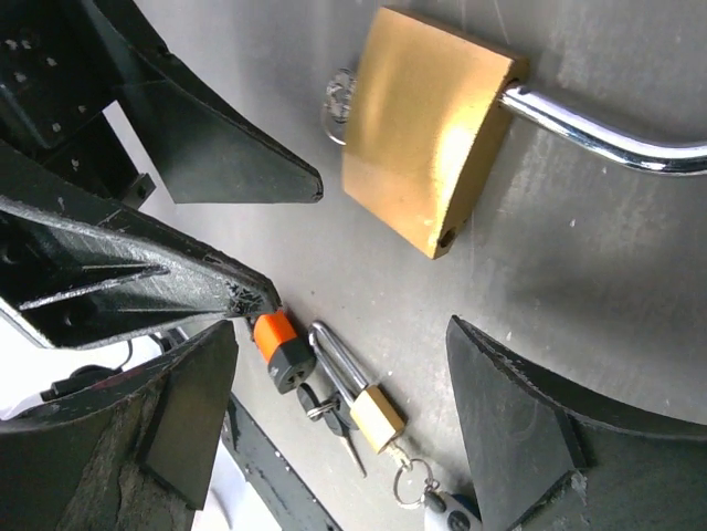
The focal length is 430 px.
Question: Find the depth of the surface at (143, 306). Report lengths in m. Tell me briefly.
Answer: In camera coordinates, the surface at (143, 306) has a depth of 0.15 m.

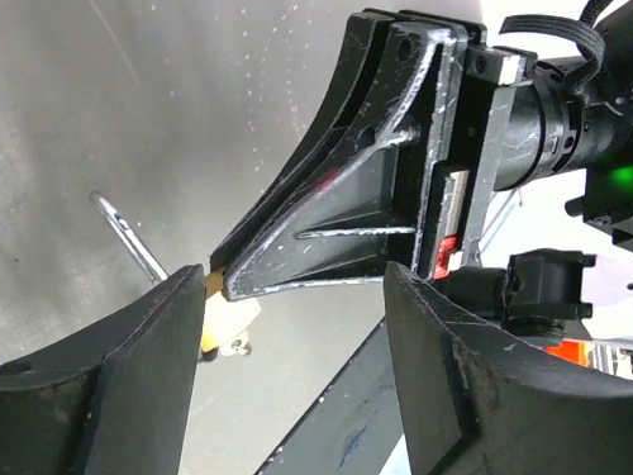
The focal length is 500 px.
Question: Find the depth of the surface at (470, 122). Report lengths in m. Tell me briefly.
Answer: In camera coordinates, the surface at (470, 122) has a depth of 0.18 m.

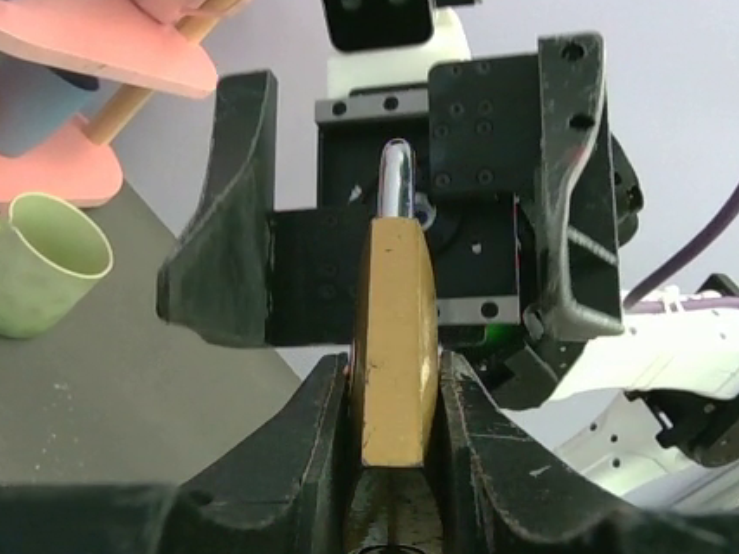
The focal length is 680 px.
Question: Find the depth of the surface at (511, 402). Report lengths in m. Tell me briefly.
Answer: In camera coordinates, the surface at (511, 402) has a depth of 0.35 m.

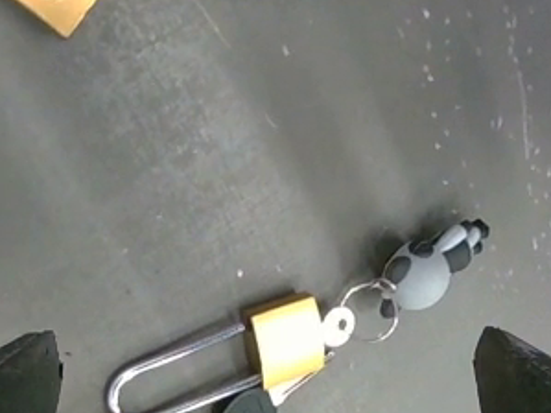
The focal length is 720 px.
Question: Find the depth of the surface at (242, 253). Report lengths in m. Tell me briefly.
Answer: In camera coordinates, the surface at (242, 253) has a depth of 0.26 m.

